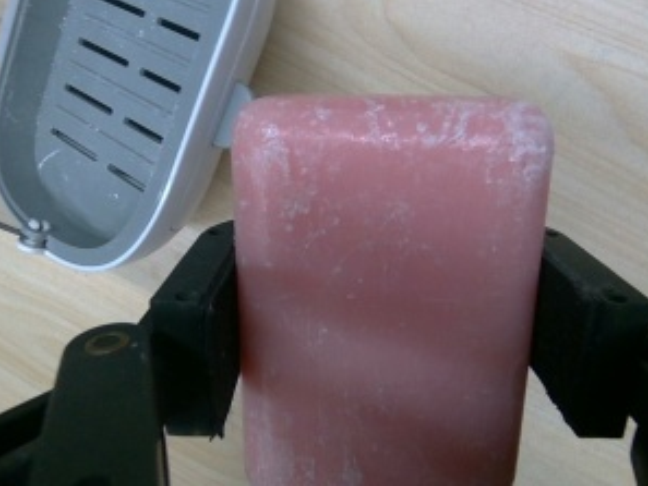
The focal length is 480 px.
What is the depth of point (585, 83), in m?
0.162
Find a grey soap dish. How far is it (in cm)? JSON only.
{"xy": [108, 73], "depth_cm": 15.8}
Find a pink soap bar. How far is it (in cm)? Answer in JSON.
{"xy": [391, 186], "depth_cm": 7.1}
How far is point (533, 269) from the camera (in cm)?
7.5
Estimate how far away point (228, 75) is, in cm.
13.0
